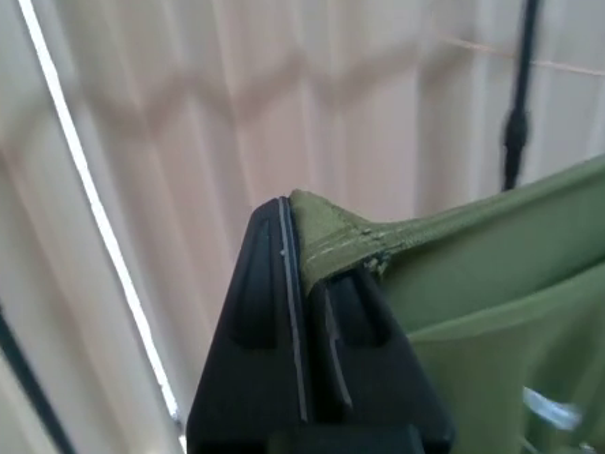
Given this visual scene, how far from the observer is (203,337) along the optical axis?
0.933 metres

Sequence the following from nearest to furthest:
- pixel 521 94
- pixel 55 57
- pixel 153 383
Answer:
pixel 55 57 < pixel 521 94 < pixel 153 383

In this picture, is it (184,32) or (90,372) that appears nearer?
(184,32)

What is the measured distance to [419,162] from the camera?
3.089 ft

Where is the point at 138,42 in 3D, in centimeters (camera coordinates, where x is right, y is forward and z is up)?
(-25.9, 67.9, 28.9)

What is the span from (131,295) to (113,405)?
26.8 centimetres

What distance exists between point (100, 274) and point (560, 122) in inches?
39.79

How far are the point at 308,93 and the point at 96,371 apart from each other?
2.261 feet

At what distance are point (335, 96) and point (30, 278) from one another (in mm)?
641

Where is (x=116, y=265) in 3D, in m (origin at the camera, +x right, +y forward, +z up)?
(-0.354, 0.810, -0.072)

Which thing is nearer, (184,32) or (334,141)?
(184,32)

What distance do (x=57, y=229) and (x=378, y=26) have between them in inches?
26.16

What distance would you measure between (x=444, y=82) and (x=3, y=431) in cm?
112.0

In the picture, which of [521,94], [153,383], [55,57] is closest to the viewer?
[55,57]

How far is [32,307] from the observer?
0.773m

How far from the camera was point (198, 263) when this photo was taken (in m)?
0.863

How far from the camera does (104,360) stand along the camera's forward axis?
0.869 metres

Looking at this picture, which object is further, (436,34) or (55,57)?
(436,34)

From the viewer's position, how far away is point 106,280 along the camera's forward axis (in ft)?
2.682

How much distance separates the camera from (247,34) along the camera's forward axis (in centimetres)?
73.2

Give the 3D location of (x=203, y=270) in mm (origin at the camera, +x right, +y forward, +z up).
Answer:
(-200, 873, -87)

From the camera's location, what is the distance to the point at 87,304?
0.814 meters

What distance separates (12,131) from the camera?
25.93 inches
